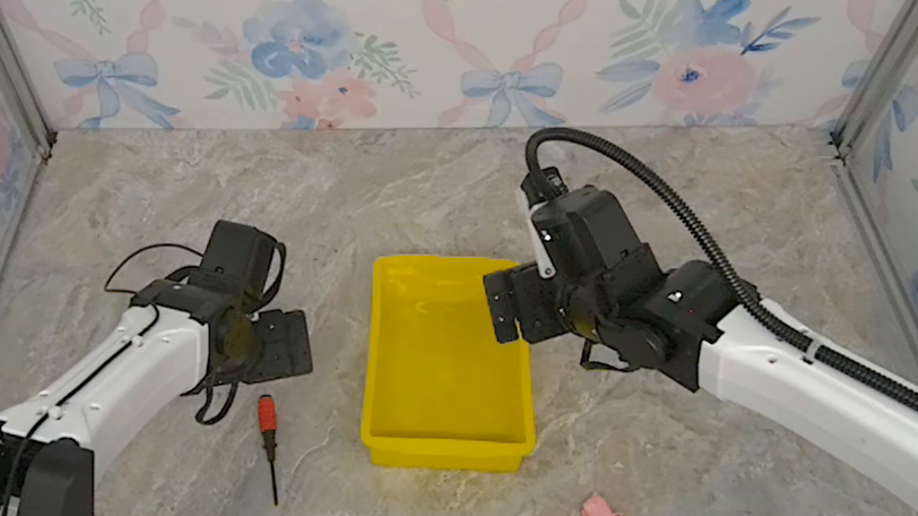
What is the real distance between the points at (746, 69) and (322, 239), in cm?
63.1
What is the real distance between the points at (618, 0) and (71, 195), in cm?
77.8
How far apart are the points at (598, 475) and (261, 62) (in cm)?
69.0
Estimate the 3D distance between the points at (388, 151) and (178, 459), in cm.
51.3
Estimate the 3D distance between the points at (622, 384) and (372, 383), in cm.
30.1
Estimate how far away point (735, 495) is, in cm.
90.0
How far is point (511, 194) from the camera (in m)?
1.166
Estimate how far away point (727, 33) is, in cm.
112.8
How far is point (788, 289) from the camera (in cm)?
106.0
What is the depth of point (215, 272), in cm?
72.9
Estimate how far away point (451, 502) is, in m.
0.889
